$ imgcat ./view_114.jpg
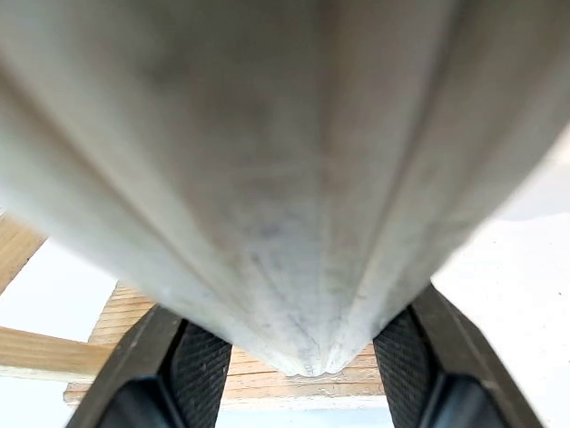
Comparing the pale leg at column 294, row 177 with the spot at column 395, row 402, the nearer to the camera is the pale leg at column 294, row 177.
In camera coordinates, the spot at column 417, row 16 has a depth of 1.3 in.
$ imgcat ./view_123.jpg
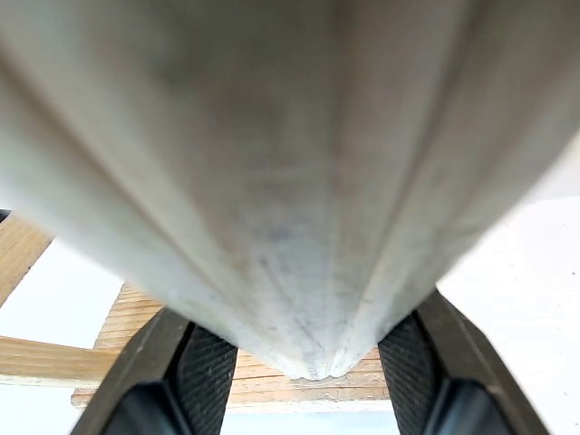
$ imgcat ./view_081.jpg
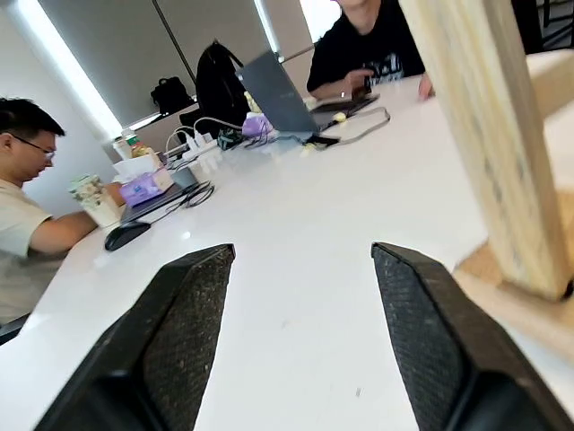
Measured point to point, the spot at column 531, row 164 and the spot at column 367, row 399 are 6.8 in apart.
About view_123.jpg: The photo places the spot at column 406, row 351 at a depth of 2.6 in.
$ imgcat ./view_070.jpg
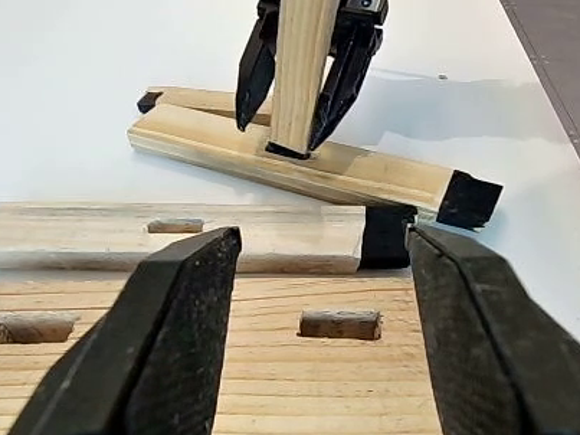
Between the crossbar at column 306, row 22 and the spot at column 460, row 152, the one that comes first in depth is the crossbar at column 306, row 22.
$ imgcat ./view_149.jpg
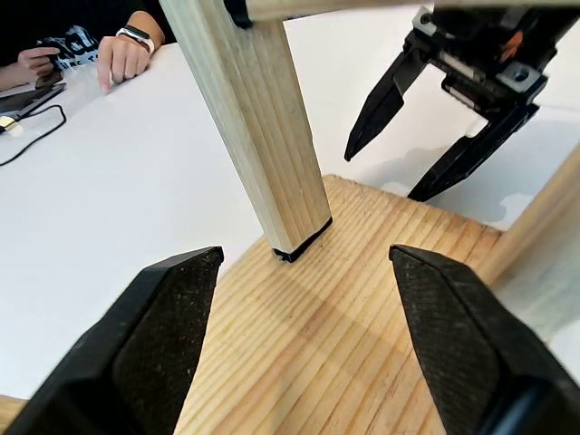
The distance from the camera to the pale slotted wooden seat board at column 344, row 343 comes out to 4.8 in.
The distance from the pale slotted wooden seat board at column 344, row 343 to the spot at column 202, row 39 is 5.2 in.
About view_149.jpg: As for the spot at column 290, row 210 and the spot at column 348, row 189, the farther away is the spot at column 348, row 189.
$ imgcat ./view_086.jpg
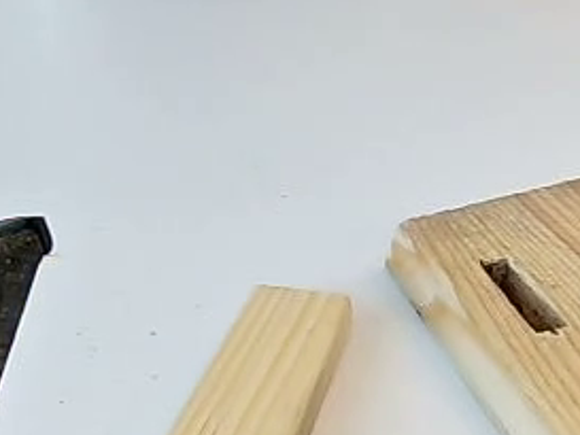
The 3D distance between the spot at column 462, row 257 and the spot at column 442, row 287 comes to 0.6 in.
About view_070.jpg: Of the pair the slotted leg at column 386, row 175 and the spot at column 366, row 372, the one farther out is the slotted leg at column 386, row 175.
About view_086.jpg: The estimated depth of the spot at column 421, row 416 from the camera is 8.2 in.
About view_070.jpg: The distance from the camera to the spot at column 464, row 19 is 16.8 in.
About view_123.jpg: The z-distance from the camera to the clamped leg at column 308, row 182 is 1.6 in.
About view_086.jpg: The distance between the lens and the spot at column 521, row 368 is 7.7 in.
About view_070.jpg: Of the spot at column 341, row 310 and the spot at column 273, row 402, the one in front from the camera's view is the spot at column 273, row 402.
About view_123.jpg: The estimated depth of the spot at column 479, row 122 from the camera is 1.6 in.
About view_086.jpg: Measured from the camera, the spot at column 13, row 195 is 11.7 in away.
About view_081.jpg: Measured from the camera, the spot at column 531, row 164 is 5.0 in away.
